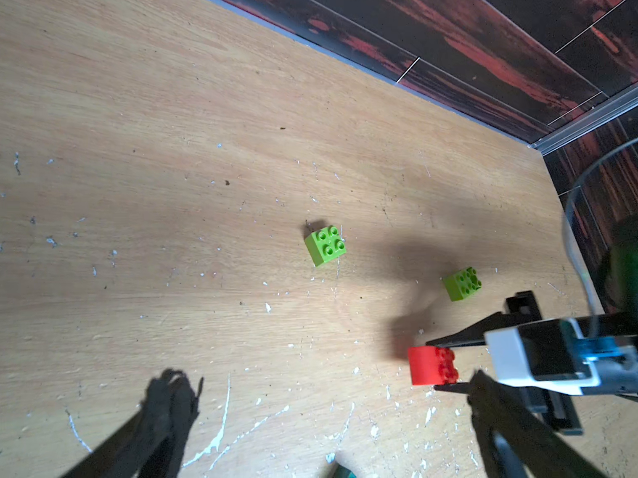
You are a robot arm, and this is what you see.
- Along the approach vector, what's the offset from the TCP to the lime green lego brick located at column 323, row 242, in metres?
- 0.20 m.
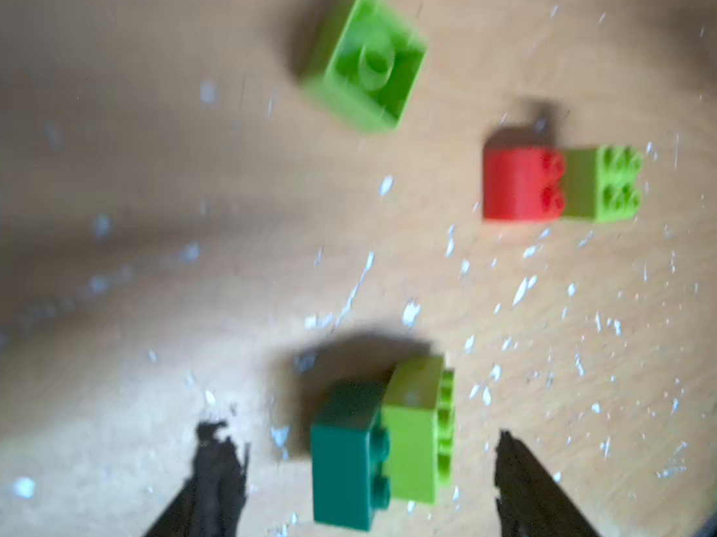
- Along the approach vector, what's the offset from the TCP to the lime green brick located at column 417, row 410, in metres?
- 0.04 m.
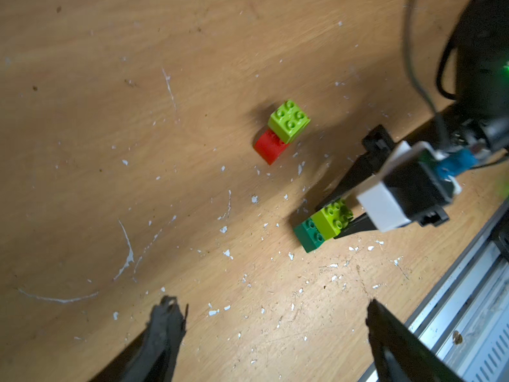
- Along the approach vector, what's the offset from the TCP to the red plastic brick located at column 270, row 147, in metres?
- 0.20 m.
